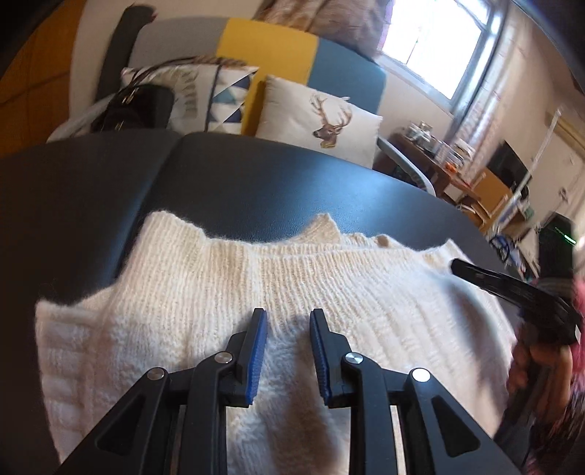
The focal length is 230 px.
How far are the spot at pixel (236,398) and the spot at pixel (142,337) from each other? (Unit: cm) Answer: 7.5 centimetres
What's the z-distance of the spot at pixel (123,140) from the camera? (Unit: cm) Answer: Looks like 25.9 centimetres.
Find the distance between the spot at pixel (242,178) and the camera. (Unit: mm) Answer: Approximately 266 millimetres.
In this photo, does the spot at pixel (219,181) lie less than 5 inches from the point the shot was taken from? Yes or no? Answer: no
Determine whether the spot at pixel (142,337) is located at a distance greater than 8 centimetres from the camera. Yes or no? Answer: yes
